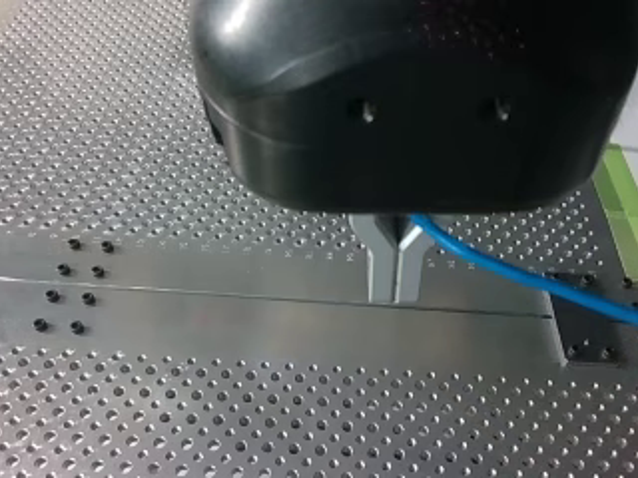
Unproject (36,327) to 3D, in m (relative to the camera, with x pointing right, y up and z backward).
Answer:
(-0.232, -0.074, -0.513)

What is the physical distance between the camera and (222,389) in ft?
1.595

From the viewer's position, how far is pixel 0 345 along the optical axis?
504 mm

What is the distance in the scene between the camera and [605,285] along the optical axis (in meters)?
0.576

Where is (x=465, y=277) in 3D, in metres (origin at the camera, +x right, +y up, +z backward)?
(0.141, -0.037, -0.576)

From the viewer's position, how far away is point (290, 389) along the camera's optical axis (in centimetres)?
49.1

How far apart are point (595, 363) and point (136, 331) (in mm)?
395

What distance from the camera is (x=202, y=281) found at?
55.7 centimetres

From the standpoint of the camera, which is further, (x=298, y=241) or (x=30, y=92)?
(x=30, y=92)

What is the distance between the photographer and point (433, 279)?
1.876ft

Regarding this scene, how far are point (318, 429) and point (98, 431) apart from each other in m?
0.164

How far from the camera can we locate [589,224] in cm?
63.3

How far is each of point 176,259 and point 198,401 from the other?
0.148 m

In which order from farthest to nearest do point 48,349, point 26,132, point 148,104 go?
point 148,104, point 26,132, point 48,349

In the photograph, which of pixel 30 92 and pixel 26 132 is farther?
pixel 30 92

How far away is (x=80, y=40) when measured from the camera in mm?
808

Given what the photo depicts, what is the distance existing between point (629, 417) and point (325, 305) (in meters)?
0.270
